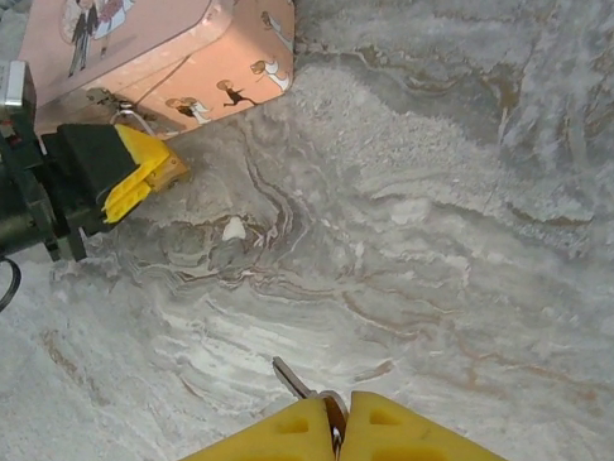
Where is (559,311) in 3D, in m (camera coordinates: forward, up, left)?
(0.222, -0.038, -0.117)

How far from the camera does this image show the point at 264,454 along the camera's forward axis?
0.235ft

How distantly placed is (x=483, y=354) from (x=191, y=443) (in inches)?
7.73

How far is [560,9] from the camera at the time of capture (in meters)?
0.266

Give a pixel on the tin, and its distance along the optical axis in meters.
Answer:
[152, 23], 0.316 meters

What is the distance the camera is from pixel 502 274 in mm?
242

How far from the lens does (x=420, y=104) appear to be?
29.9cm

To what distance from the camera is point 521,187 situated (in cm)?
24.9

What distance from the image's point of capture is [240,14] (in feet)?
1.011

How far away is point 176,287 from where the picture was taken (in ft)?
1.213

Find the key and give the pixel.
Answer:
(294, 377)

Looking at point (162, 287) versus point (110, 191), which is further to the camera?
point (162, 287)

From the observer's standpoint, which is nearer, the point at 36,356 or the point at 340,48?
the point at 340,48

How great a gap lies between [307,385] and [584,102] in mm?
213

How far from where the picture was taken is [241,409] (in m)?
0.305

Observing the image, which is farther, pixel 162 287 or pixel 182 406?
pixel 162 287

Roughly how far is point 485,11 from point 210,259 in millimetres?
243

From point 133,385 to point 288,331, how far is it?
0.140m

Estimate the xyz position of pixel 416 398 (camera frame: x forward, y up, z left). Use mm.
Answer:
(248, -86, -56)
